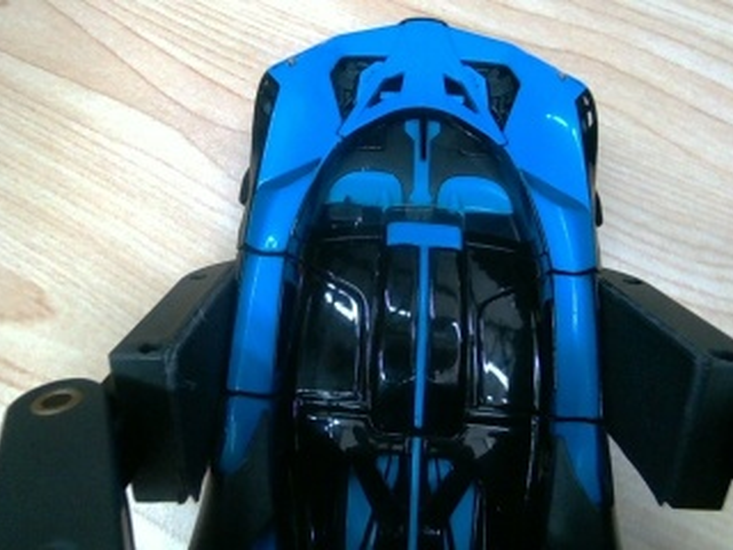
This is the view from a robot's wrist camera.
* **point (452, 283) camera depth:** 7.6 centimeters.
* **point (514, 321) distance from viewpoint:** 7.7 centimeters.
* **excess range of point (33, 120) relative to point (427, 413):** 5.1 centimeters.
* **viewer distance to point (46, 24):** 13.2 centimeters.
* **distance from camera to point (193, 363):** 6.6 centimeters.
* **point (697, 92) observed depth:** 12.7 centimeters.
